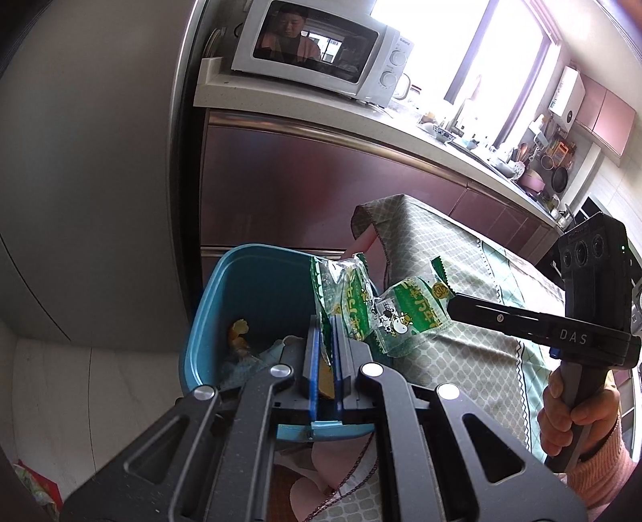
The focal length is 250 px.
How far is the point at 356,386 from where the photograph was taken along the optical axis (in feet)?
0.248

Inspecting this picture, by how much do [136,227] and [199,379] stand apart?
329mm

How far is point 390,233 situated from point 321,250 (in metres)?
0.315

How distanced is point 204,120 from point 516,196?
1.091 m

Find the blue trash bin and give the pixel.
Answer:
[225,305]

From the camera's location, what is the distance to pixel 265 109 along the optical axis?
35.9 cm

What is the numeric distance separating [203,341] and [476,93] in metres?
1.221

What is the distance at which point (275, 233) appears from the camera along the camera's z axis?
1.910 feet

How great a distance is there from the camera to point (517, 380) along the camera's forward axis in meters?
0.191

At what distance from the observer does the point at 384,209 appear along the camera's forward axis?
0.409m

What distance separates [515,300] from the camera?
30.6 centimetres

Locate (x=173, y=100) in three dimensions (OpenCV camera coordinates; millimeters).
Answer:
(-199, -211, 232)

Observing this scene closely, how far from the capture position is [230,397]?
0.248 feet

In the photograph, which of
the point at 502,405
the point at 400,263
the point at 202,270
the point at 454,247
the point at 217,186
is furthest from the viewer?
the point at 202,270

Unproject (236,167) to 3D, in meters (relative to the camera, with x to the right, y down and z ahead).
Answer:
(-0.166, -0.176, 0.429)

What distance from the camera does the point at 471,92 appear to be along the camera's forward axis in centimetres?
74.0

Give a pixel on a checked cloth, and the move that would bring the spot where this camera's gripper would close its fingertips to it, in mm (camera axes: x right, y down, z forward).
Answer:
(462, 361), offset (127, 58, 56)

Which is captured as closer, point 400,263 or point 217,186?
point 400,263

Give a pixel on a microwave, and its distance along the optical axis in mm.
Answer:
(321,52), 444 mm

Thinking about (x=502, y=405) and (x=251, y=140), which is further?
(x=251, y=140)
